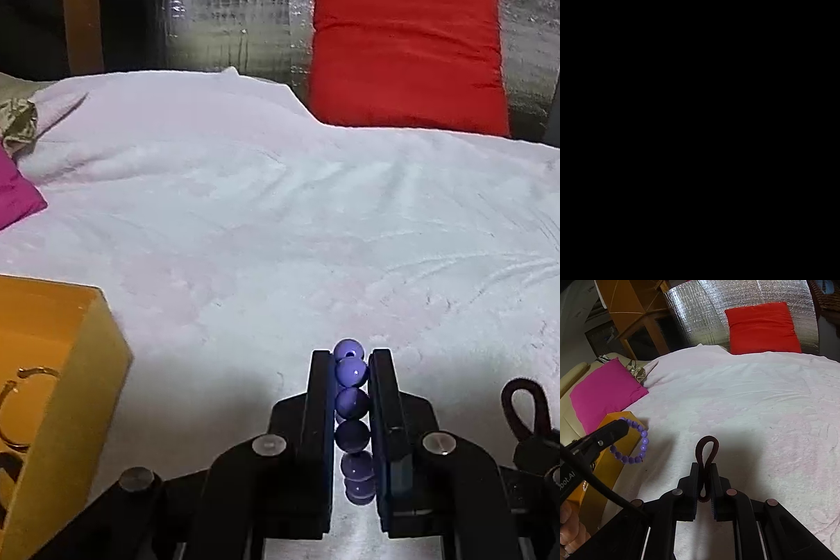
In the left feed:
what is distance of the spot at 17,200 to the camera
Around 45.3 centimeters.
From the camera, how far is the white bedspread at 413,227?
Around 39.2 centimeters.
How far from the camera would you say the orange box at 94,332 is?
Around 22.4 centimeters.
Can you tell how far the red cushion at 407,54 is from the camera?
Around 69.9 centimeters.
If you stretched a string from the spot at 54,11 straight to the spot at 50,254, how long would it be?
Around 67.4 centimeters.
